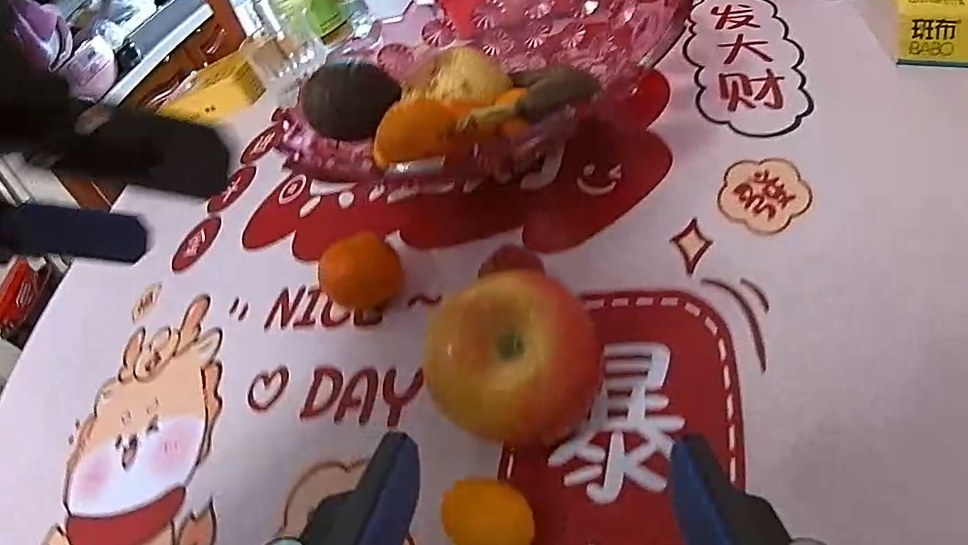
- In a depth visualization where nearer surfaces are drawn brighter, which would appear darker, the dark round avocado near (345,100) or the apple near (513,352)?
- The dark round avocado.
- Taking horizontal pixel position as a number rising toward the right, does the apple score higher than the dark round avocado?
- Yes.
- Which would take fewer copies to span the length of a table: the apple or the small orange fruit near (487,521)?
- The apple.
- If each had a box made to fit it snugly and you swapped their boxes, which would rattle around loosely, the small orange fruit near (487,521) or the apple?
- The small orange fruit.
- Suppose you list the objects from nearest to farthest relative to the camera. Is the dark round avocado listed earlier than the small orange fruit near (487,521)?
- No.
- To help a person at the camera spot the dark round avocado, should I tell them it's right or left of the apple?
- Left.
